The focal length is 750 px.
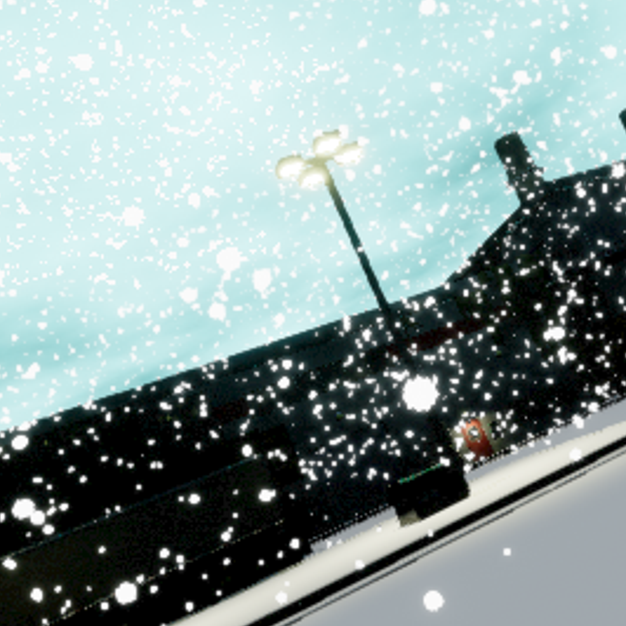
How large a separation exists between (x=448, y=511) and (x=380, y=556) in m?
3.78

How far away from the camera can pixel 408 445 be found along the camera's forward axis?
43.6m

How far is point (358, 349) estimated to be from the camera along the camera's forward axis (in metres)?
45.0

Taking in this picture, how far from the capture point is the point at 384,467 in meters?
43.2

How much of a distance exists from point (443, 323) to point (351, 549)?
2967 centimetres

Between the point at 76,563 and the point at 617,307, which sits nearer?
the point at 76,563

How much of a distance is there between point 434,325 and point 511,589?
4012 centimetres

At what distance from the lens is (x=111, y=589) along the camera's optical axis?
23.9 m

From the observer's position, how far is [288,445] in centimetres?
3155

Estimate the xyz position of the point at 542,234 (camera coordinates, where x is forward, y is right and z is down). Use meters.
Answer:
(55.25, 17.57, -5.90)

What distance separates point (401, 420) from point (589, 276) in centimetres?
1811

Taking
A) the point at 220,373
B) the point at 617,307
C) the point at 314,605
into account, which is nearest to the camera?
the point at 314,605

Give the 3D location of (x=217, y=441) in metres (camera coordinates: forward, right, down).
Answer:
(33.07, -3.85, 5.54)

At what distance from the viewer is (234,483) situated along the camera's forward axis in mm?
25724

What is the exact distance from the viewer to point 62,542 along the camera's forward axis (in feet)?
79.1

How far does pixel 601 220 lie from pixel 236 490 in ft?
129

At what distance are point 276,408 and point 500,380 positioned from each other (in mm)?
14226

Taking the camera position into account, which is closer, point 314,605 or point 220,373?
point 314,605

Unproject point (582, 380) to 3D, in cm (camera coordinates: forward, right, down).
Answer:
(4731, 1777, 447)

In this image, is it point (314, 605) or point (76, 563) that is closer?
point (314, 605)

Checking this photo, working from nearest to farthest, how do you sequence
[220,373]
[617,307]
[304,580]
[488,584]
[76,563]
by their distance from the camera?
[488,584] < [304,580] < [76,563] < [220,373] < [617,307]

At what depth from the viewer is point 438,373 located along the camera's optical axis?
4560 centimetres

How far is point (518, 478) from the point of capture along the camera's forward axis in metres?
16.4
